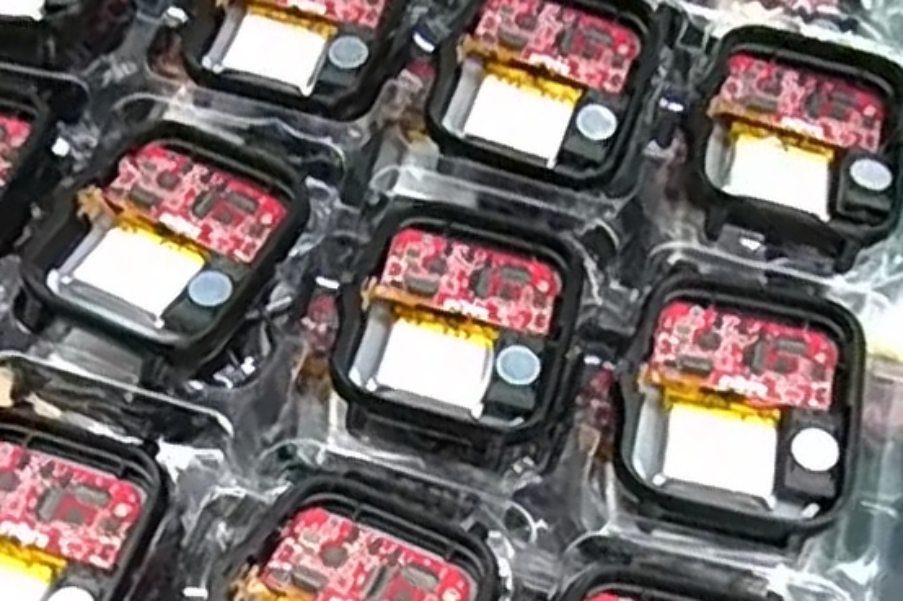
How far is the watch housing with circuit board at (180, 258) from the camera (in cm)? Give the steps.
Edge pixels: (52, 201), (267, 284)
True size ≈ 4.0 cm
Apparent size = √((267 - 52)² + (284 - 201)²) = 230 px
Focal length ≈ 1070 px
Depth = focal length · true size / apparent size = 1070 · 4.0 / 230 = 18.6 cm
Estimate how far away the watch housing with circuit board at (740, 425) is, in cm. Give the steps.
Edge pixels: (739, 277), (739, 539)
True size ≈ 4.4 cm
Apparent size = 539 - 277 = 262 px
Depth = focal length · true size / apparent size = 1070 · 4.4 / 262 = 18.0 cm
